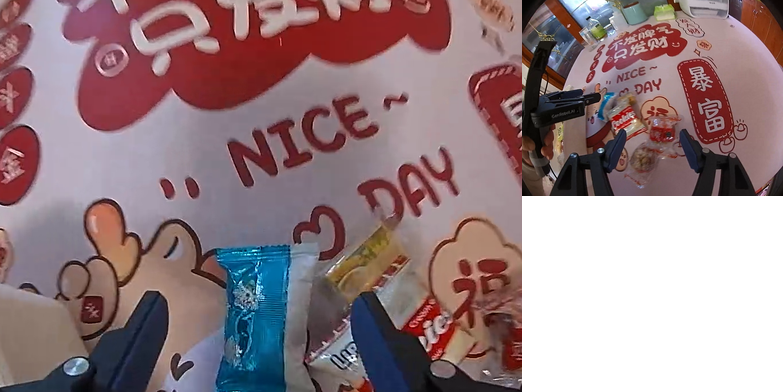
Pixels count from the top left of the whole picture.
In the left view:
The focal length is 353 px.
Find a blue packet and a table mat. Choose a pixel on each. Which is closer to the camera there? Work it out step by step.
Blue packet: pixel (257, 325), depth ≈ 15.3 cm
Table mat: pixel (200, 165), depth ≈ 19.8 cm
Compare the depths: 15.3 < 19.8
Closer to the camera: blue packet
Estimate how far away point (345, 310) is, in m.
0.162
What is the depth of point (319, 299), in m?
0.168
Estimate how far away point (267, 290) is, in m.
0.156
